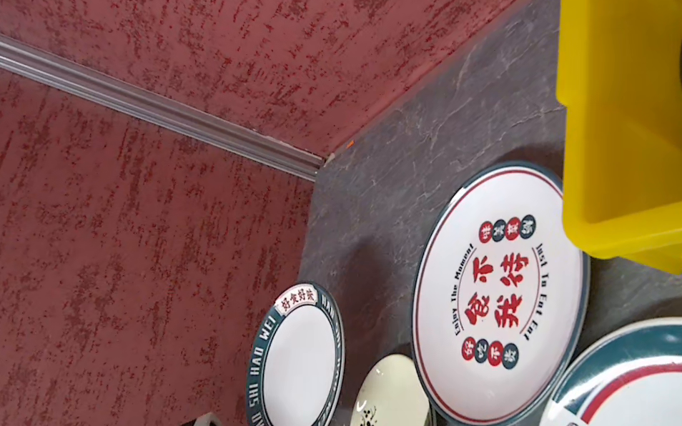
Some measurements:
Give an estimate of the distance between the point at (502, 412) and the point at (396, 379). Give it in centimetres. Best guess: 16.3 centimetres.
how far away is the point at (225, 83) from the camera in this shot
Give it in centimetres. About 77.8 centimetres.
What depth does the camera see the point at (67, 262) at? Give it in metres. Roughly 0.765 metres.
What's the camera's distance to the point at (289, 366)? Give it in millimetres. Depth: 556 millimetres.
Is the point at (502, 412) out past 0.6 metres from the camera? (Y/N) N
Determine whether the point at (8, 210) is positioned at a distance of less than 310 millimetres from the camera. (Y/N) N
